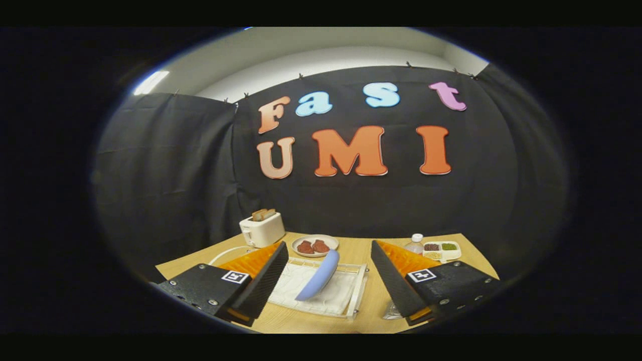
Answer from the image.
### Estimate how far the white dish rack at x=325, y=294 lies from the point at x=371, y=140 in the physical scene. (Unit: inches)
I get 28 inches.

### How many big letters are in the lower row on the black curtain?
Four letters

### depth from camera for the white dish rack at x=325, y=294
(Unit: inches)
The camera is 14 inches from the white dish rack at x=325, y=294.

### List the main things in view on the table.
Toaster, plate of food, curved blue object, white rack, bottle, divided tray

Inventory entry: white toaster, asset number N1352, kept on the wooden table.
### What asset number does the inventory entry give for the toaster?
The toaster's asset number is N1352.

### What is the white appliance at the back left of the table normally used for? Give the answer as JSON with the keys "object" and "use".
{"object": "toaster", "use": "toasting slices of bread"}

### i need the depth for the point at x=371, y=140
(Unit: inches)
Estimated at 28 inches.

